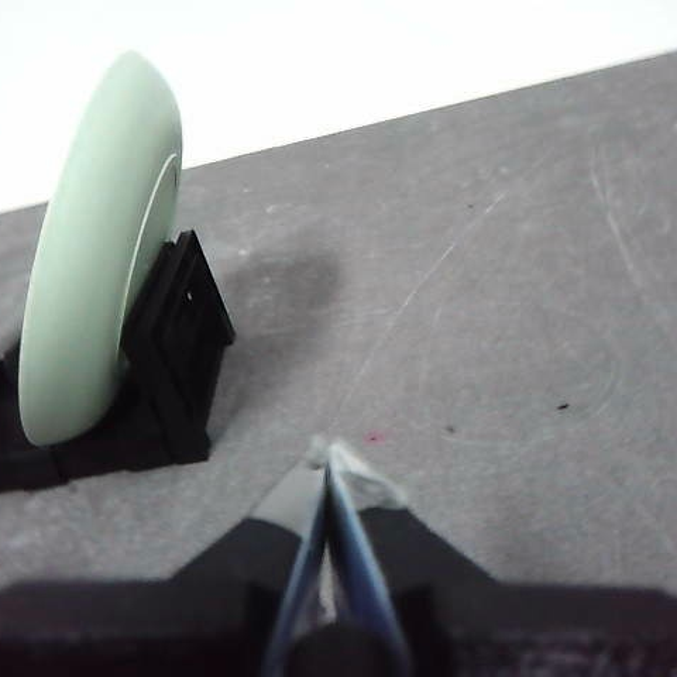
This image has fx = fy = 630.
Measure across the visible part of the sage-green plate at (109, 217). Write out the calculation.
True size ≈ 18.0 cm
Opposite edges: (33, 443), (159, 75)
Apparent size = sqrt((159 - 33)^2 + (443 - 75)^2) = 389 px
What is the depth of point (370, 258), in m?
0.462
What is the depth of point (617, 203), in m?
0.439
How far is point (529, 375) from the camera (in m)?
0.319
